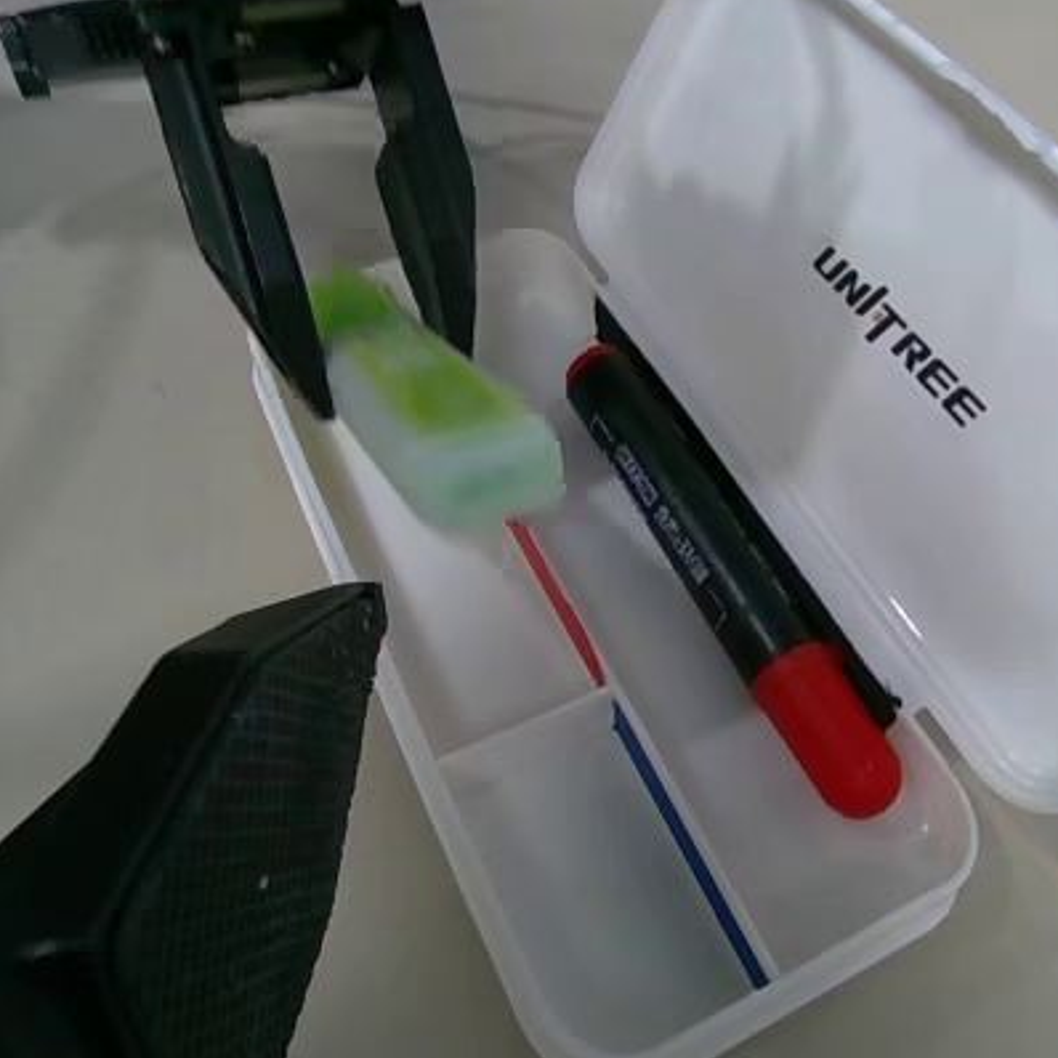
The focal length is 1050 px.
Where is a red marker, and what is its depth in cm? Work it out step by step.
Location: (793, 673)
Edges: (698, 607), (763, 561)
Apparent size = sqrt((763 - 698)**2 + (607 - 561)**2) = 80 px
Physical size ~ 1.6 cm
Distance from the camera = focal length * physical size / apparent size = 1050 * 1.6 / 80 = 21.0 cm
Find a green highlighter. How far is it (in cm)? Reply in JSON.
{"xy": [450, 434], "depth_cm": 17.6}
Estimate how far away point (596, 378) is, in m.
0.247
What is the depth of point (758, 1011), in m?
0.175
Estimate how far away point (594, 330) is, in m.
0.285
